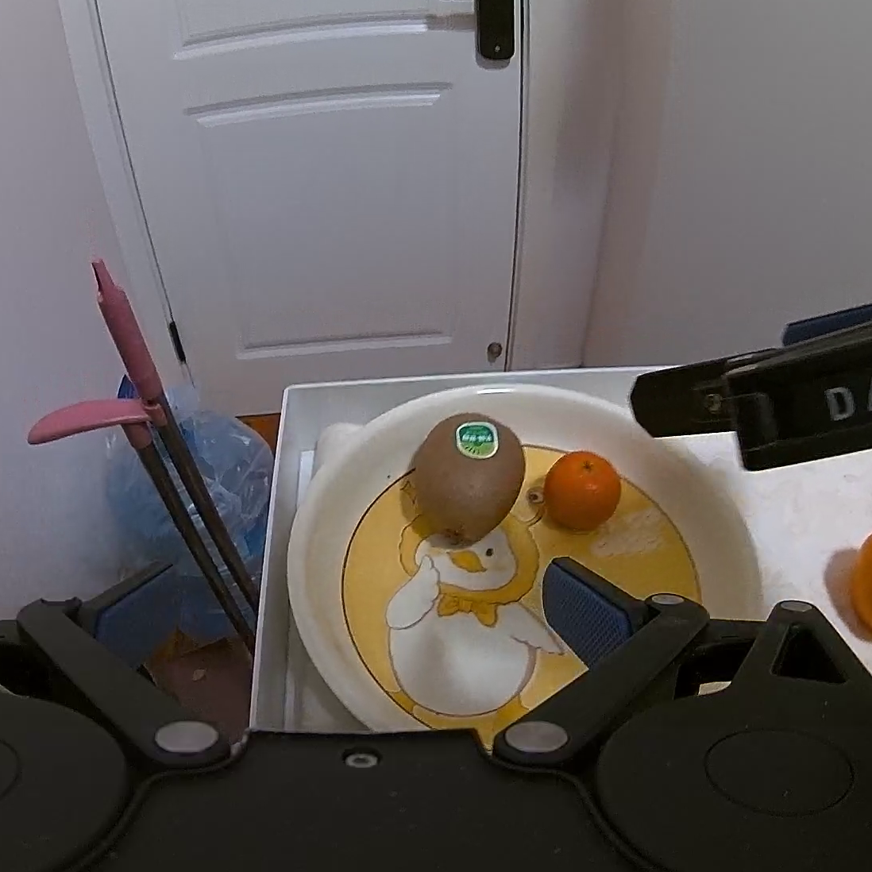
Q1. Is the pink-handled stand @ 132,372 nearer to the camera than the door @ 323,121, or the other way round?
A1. pink-handled stand

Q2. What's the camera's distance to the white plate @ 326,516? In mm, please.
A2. 257

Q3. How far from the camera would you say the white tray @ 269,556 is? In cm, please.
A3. 23

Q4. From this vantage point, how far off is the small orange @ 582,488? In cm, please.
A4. 26

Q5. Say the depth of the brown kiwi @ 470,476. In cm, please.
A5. 25

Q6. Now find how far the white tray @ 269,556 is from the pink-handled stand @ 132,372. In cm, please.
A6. 24

